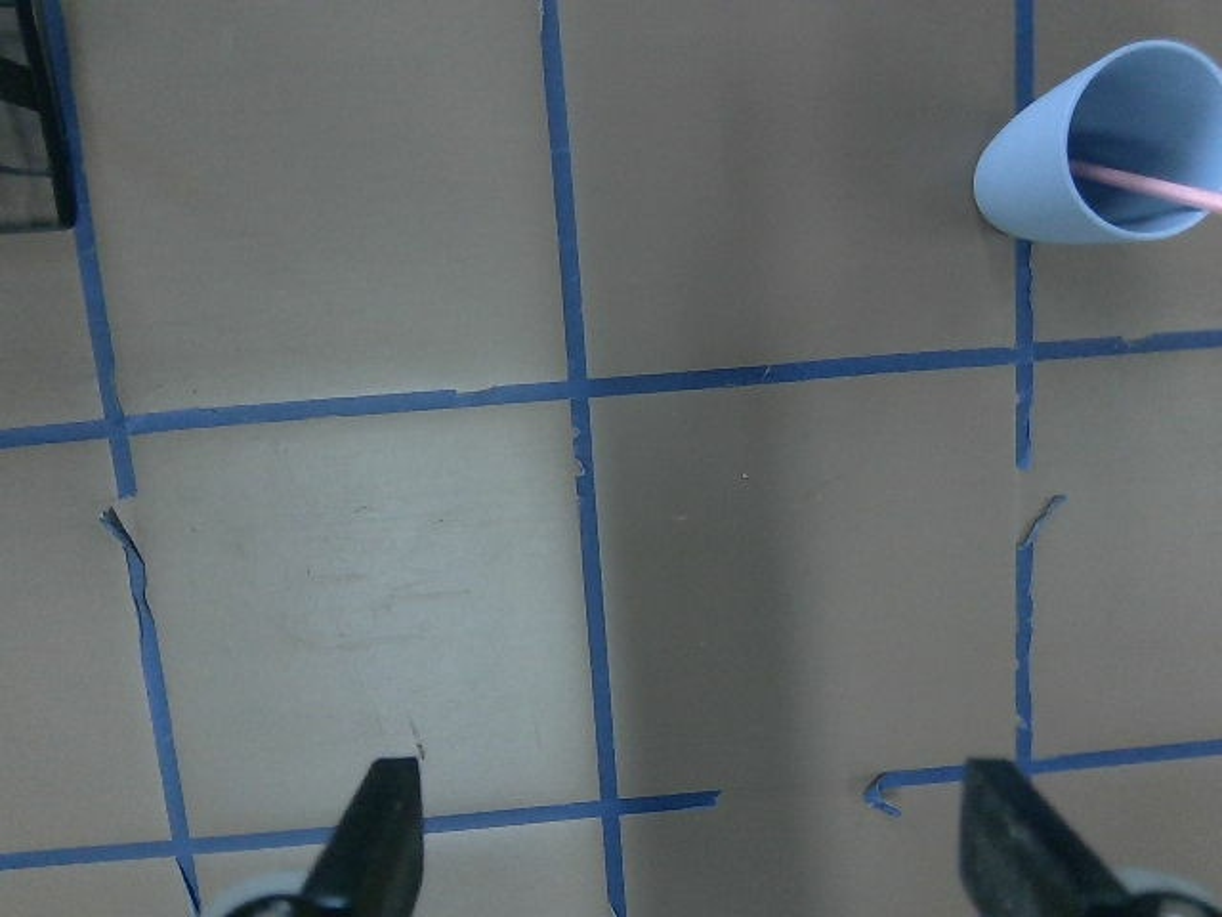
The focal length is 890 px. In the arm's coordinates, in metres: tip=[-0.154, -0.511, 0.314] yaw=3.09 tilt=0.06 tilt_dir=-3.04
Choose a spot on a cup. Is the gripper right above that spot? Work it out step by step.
Cup: at (1108, 144)
Going straight down, the gripper lands at: (611, 507)
Gap right in the image ~ 0.243 m
Gap up in the image ~ 0.179 m
Image right, in the arm's axes = (cos(yaw), sin(yaw)) = (cos(3.09), sin(3.09)) = (-0.999, 0.052)
Image up, in the arm's axes = (-sin(yaw), cos(yaw)) = (-0.052, -0.999)
Move = gap right * image right + gap up * image up = 0.243 * (-0.999, 0.052) + 0.179 * (-0.052, -0.999) = (-0.252, -0.166) m
Target = tip + move = (-0.154, -0.511) + (-0.252, -0.166) = (-0.406, -0.677) m
Length of the move = sqrt((-0.252)**2 + (-0.166)**2) = 0.302 m
Lined up (within 0.02 m)? 0.302 >= 0.02, so no
